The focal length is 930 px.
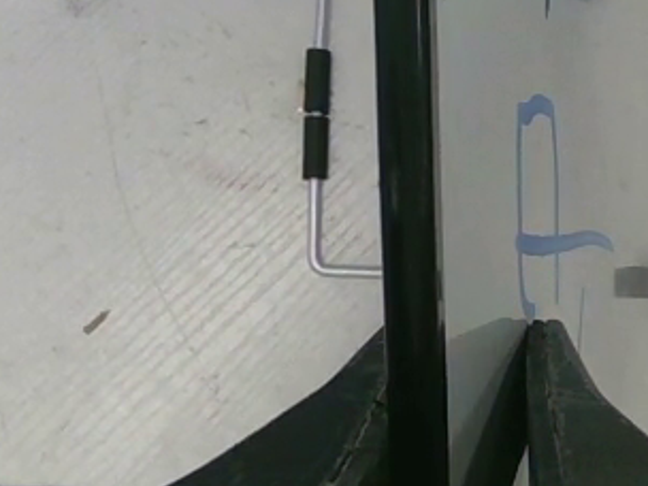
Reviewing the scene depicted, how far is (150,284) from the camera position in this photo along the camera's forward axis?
1.292 feet

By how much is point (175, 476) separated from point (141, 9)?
19.0 centimetres

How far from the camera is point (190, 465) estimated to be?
392mm

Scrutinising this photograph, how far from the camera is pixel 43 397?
395mm

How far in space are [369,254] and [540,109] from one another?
23.2 cm

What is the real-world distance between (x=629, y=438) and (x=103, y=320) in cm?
32.7

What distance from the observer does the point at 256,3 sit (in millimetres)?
393

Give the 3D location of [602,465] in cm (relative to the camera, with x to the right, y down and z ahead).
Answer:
(2.6, 2.1, 8.2)

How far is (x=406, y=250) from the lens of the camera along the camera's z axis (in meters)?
0.099

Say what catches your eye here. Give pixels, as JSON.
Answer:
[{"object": "wire bracket", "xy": [318, 82]}]

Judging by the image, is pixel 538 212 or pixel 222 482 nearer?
pixel 222 482

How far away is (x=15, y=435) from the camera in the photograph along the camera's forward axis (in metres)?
0.395

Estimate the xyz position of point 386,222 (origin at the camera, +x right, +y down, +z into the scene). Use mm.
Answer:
(7, -2, 100)

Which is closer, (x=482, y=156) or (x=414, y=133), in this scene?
(x=414, y=133)

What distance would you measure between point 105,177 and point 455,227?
30.6cm

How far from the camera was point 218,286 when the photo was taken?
15.45 inches

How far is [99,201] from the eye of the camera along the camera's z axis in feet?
1.295

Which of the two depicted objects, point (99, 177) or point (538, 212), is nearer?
point (538, 212)
